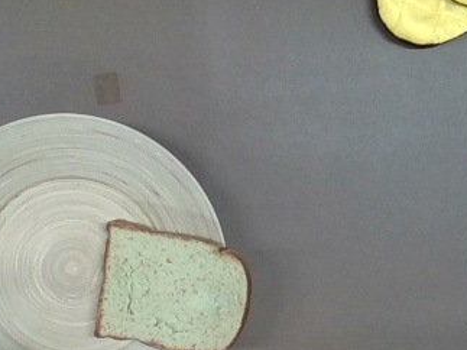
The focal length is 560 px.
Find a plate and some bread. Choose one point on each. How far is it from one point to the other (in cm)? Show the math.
Plate: at (9, 239), depth ~ 55.4 cm
Bread: at (177, 289), depth ~ 51.9 cm
Gap in the image plane ~ 17.2 cm
Depth gap = 55.4 - 51.9 = 3.5 cm
Straight-line distance = sqrt(gap in the image plane**2 + depth gap**2) = sqrt(17.2**2 + 3.5**2) = 17.6 cm
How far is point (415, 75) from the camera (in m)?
0.538
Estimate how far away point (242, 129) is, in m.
0.548
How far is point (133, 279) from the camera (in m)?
0.533
